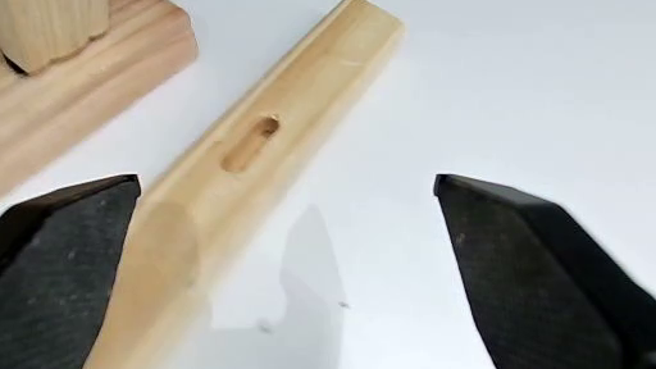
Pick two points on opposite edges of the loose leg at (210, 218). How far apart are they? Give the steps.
Actual size ≈ 4.1 cm
Edges: (158, 180), (246, 245)
Size in pixels = √((246 − 158)² + (245 − 180)²) = 109 px
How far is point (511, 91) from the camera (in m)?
0.21
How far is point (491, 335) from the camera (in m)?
0.08
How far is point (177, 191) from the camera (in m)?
0.14
